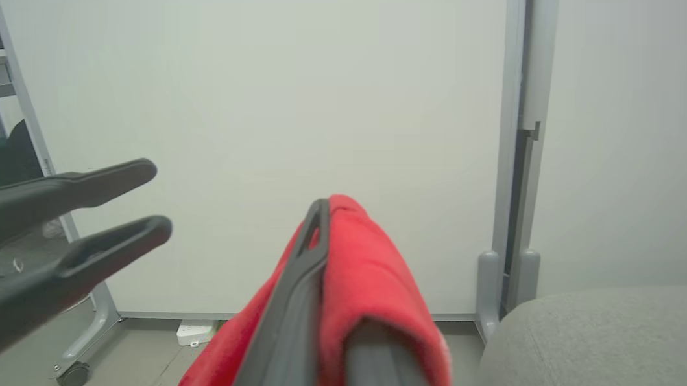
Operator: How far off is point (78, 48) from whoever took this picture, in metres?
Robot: 0.610 metres
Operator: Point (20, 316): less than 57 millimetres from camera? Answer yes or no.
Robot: No
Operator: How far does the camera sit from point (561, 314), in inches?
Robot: 14.1 inches
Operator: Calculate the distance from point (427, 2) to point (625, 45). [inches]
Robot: 13.4 inches
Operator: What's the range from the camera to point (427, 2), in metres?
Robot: 0.528 metres
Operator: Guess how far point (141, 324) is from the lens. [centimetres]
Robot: 91.2 centimetres
